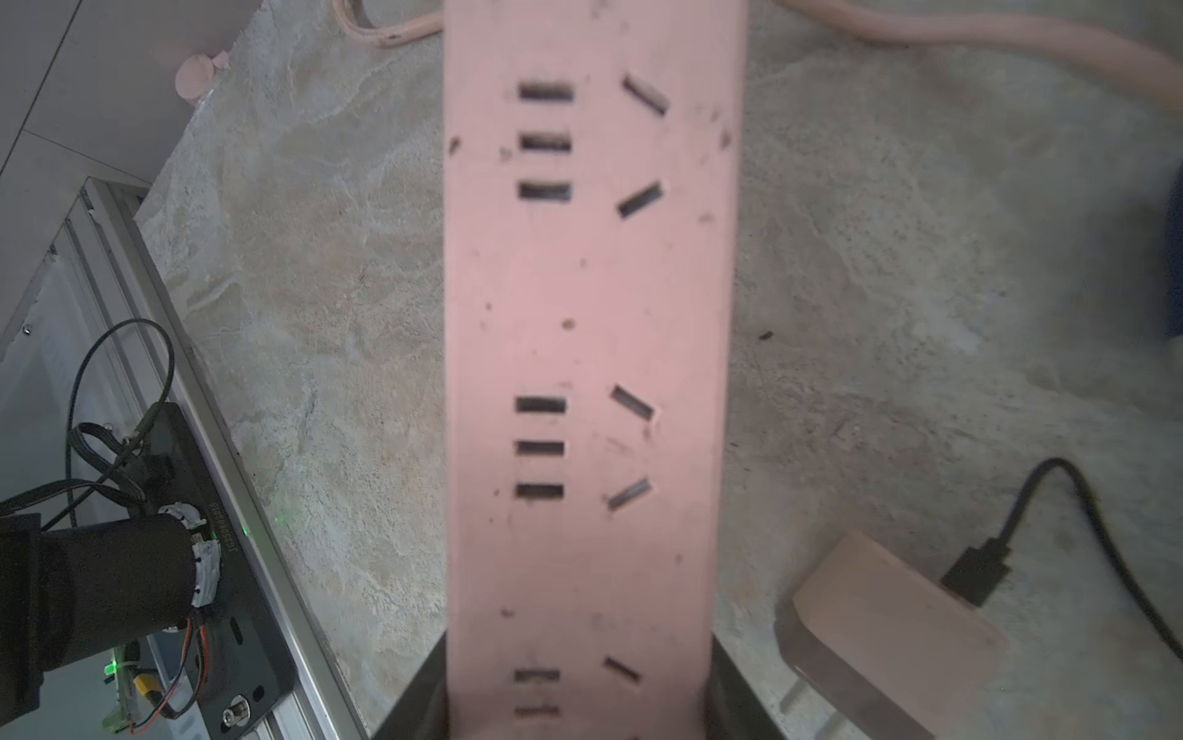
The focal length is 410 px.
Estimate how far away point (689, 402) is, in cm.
6.3
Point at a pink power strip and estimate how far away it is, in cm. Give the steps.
Pixel: (589, 288)
Opposite edges: (445, 370), (727, 370)
Apparent size = 727 - 445 = 282 px
Actual size ≈ 4.2 cm
Distance = focal length × actual size / apparent size = 410 × 4.2 / 282 = 6.1 cm
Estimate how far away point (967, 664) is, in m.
0.113
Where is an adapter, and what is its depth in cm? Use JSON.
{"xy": [890, 621], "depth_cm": 11.9}
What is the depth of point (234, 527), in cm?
25.7
